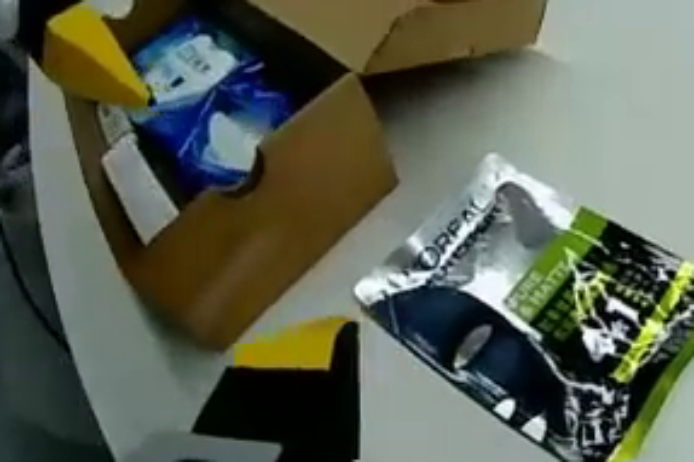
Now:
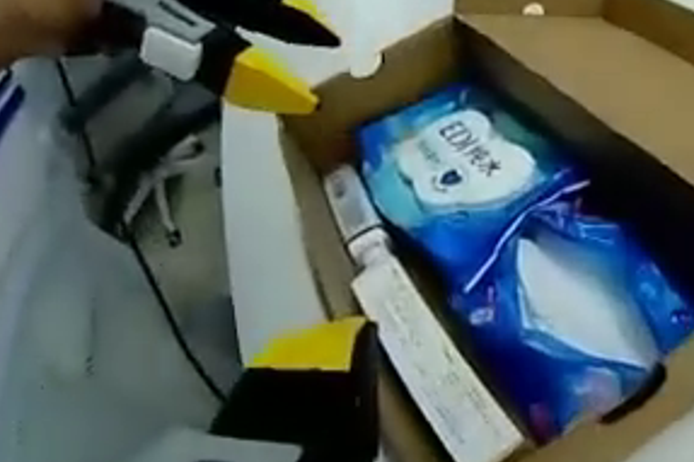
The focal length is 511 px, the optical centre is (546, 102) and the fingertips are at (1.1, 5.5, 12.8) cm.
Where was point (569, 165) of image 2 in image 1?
[254, 56]
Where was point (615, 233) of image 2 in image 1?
[278, 98]
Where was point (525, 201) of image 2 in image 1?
[219, 84]
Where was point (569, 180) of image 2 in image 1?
[250, 64]
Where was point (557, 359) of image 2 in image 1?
[216, 174]
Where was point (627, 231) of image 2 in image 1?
[287, 96]
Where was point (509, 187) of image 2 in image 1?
[212, 78]
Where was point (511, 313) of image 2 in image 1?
[196, 154]
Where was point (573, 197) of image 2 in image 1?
[253, 77]
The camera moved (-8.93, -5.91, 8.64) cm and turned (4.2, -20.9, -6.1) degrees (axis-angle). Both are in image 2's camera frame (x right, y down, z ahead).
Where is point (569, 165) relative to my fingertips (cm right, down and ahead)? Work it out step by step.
In image 1: (254, 56)
Lens distortion: too large to triangulate
Depth ≈ 28.6 cm
Right of the camera = (x − centre x) × depth / focal length = (569 − 546) × 28.6 / 511 = 1.3 cm
Down from the camera = (y − centre y) × depth / focal length = (165 − 102) × 28.6 / 511 = 3.5 cm
Offset = (right, down, depth) − fingertips = (1.3, 3.5, 28.6) − (1.1, 5.5, 12.8) = (0.2, -2.0, 15.8) cm
Between the fingers? no
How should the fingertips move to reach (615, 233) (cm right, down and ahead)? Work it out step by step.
In image 1: (278, 98)
Lens distortion: too large to triangulate
Depth ≈ 25.0 cm
Right of the camera ≈ 3.5 cm
Down from the camera ≈ 6.6 cm
Offset = (right, down, depth) − fingertips = (3.5, 6.6, 25.0) − (1.1, 5.5, 12.8) = (2.4, 1.1, 12.2) cm
Between the fingers? no
